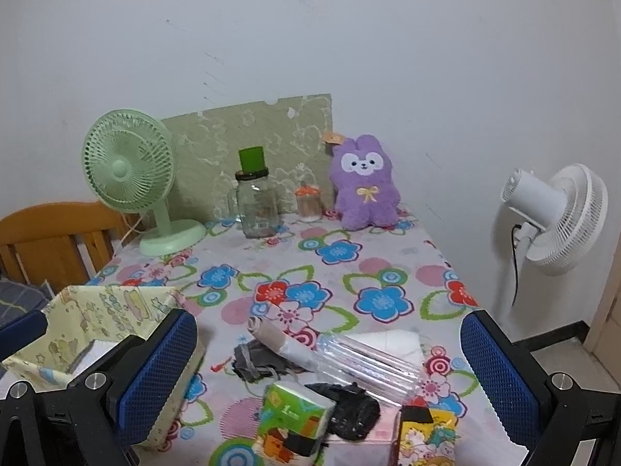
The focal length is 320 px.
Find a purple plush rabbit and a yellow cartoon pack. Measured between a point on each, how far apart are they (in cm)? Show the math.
Purple plush rabbit: at (364, 182), depth ≈ 65.8 cm
Yellow cartoon pack: at (426, 449), depth ≈ 19.3 cm
Difference in the image plane ≈ 25.8 cm
Depth difference = 65.8 - 19.3 = 46.5 cm
Total distance = sqrt(difference in the image plane^2 + depth difference^2) = sqrt(25.8^2 + 46.5^2) = 53.2 cm
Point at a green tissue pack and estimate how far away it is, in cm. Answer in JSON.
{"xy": [294, 428], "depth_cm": 20.7}
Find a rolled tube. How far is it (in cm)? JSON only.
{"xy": [279, 340], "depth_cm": 28.6}
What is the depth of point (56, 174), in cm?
73.0
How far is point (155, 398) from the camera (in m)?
0.07
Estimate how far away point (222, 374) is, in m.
0.32
